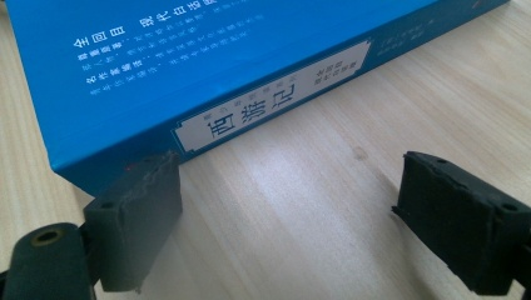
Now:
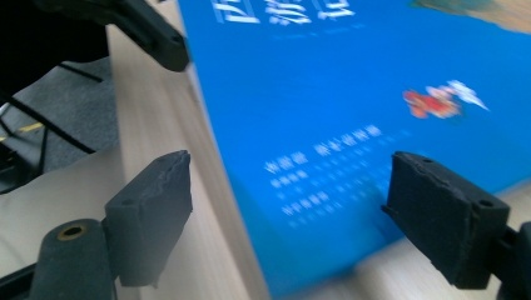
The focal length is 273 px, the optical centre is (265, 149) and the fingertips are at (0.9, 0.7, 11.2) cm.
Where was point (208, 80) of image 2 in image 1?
out of view
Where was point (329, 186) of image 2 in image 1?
[149, 54]
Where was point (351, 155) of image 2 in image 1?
[179, 24]
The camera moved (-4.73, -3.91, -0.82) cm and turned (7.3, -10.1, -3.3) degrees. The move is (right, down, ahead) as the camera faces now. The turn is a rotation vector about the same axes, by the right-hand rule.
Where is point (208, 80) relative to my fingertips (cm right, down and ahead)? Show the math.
Same point in image 1: out of view, so can't triangulate
Depth: about 13.0 cm
Right of the camera = (x - centre x) * depth / focal length = (208 - 265) * 13.0 / 273 = -2.7 cm
Down from the camera = (y - centre y) * depth / focal length = (80 - 149) * 13.0 / 273 = -3.3 cm
Offset = (right, down, depth) - fingertips = (-2.7, -3.3, 13.0) - (0.9, 0.7, 11.2) = (-3.6, -4.0, 1.8) cm
Between the fingers? no
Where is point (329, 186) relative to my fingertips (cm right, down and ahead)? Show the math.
Same point in image 1: (149, 54)
Lens distortion: small
Without the rotation = (149, 54) rotated by (-7.3, 10.1, 3.3) degrees = (209, 91)
Parallax in x = 209 - 329 = -120 px
Pixels from centre = 209 - 265 = -56 px
Depth = (focal length * move right - pixels from centre * move ahead) / parallax = (273 * (-4.73) - (-56) * (-0.82)) / (-120) = (-1291.29 - 45.92) / (-120) = -1337.21 / (-120) = 11.1 cm
Right of the camera = (x - centre x) * depth / focal length = (329 - 265) * 11.1 / 273 = 2.6 cm
Down from the camera = (y - centre y) * depth / focal length = (186 - 149) * 11.1 / 273 = 1.5 cm
Offset = (right, down, depth) - fingertips = (2.6, 1.5, 11.1) - (0.9, 0.7, 11.2) = (1.7, 0.8, -0.1) cm
Between the fingers? yes
